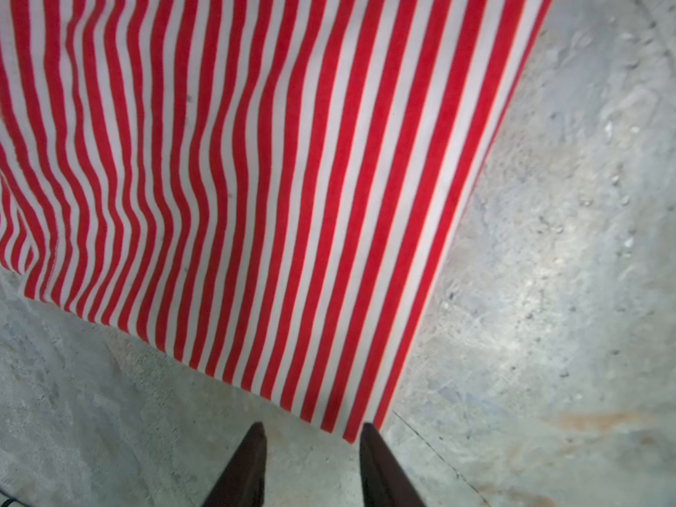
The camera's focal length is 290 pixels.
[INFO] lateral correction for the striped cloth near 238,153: Left.
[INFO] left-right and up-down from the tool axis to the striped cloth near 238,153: 3 cm left, 7 cm up.
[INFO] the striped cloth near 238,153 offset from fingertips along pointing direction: 6 cm.
